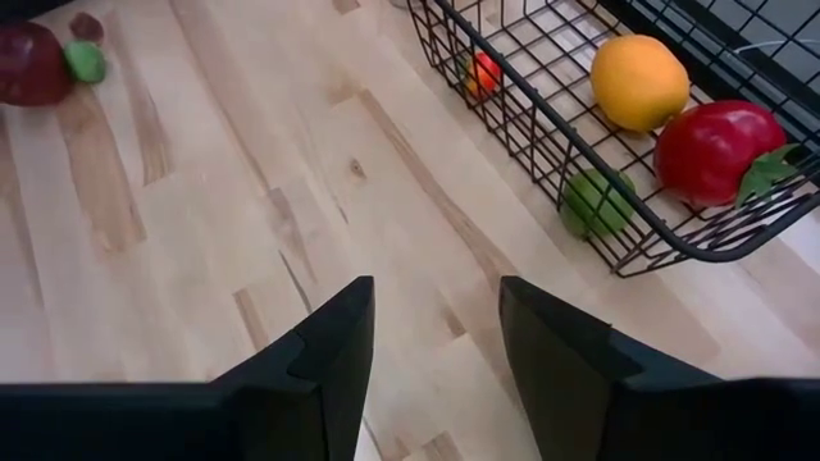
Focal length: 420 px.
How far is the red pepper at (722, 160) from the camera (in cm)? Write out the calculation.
True span: about 6.4 cm
Endpoints: (713, 103), (730, 203)
Apparent span = sqrt((730 - 713)^2 + (203 - 103)^2) = 101 px
Distance = focal length * true span / apparent span = 420 * 6.4 / 101 = 26.6 cm
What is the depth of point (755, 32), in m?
0.321
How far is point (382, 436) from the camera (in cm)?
26.0
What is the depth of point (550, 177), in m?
0.320
